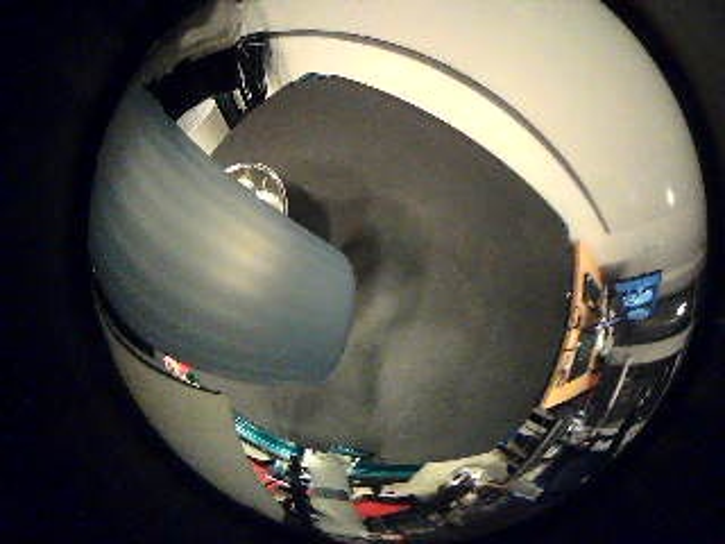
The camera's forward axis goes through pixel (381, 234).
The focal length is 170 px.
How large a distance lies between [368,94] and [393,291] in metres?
0.543

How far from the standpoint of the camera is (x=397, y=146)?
1.248 ft

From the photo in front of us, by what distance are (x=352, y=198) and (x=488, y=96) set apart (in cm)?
44.8

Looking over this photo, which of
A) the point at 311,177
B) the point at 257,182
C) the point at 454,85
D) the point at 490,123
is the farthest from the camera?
the point at 490,123

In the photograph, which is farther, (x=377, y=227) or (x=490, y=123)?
(x=490, y=123)

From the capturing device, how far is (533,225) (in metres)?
0.411

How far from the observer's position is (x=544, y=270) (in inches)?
14.89

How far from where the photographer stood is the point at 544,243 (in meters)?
0.406

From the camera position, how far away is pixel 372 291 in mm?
279

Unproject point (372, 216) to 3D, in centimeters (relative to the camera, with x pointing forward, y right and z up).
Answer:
(31.7, -4.3, 3.1)

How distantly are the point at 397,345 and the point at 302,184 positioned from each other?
346 mm

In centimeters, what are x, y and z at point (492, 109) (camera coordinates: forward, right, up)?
(36.6, 26.7, 34.0)

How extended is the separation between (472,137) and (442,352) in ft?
1.901

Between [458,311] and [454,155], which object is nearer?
[458,311]

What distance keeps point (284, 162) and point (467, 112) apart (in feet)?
1.634

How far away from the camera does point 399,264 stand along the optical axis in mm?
303

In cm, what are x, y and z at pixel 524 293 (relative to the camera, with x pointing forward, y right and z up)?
(34.3, 31.4, -14.9)

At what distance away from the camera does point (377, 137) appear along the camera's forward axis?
1.233 ft

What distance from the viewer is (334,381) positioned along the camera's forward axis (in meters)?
0.218

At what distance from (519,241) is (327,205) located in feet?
1.507

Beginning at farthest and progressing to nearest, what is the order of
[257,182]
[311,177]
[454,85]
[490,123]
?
[490,123]
[454,85]
[311,177]
[257,182]

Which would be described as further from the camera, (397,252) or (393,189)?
(393,189)

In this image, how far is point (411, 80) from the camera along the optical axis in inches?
15.16
